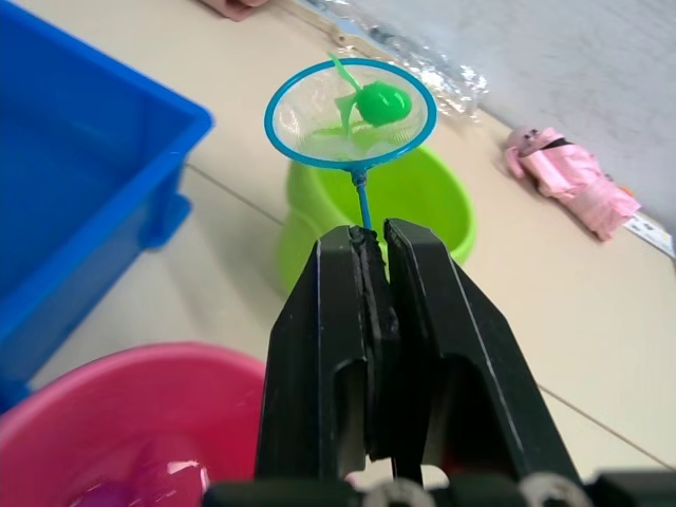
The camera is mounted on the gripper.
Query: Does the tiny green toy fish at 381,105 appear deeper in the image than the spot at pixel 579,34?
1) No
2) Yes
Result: 1
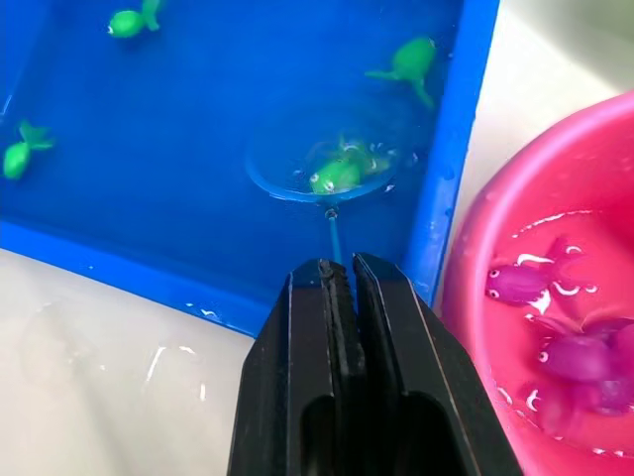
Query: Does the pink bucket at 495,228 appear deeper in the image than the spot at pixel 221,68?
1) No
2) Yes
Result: 1
